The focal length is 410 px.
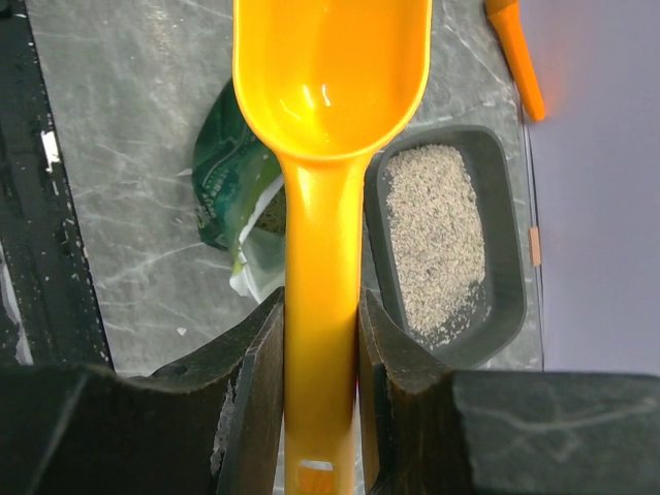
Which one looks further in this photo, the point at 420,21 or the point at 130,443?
the point at 420,21

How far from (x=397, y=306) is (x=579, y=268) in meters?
0.42

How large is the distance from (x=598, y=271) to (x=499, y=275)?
188 millimetres

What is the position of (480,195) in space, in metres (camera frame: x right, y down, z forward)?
(0.250, -0.086, 0.667)

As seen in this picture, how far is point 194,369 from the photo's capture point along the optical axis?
0.08 metres

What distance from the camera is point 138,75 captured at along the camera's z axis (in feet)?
1.40

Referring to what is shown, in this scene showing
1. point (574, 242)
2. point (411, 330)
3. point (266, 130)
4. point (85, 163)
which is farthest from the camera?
point (574, 242)

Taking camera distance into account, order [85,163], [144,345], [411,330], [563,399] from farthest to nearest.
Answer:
[411,330] → [144,345] → [85,163] → [563,399]

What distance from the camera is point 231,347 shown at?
3.51 inches

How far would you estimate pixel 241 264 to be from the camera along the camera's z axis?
0.28 meters

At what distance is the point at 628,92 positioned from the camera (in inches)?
24.01

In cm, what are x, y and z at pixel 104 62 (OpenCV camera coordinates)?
(-22.7, -18.7, 40.9)

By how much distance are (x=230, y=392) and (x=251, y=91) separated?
88mm

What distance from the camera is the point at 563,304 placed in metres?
0.77

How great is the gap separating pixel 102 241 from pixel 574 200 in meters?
0.75

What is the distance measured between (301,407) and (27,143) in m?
0.41

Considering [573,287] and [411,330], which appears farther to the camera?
[573,287]

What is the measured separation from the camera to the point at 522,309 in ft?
2.19

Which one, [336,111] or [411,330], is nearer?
[336,111]

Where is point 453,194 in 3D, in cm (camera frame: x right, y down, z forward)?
(19.9, -8.4, 64.6)

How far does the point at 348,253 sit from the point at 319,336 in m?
0.03

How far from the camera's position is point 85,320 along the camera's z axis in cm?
41.1

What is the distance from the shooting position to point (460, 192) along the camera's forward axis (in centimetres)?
65.3
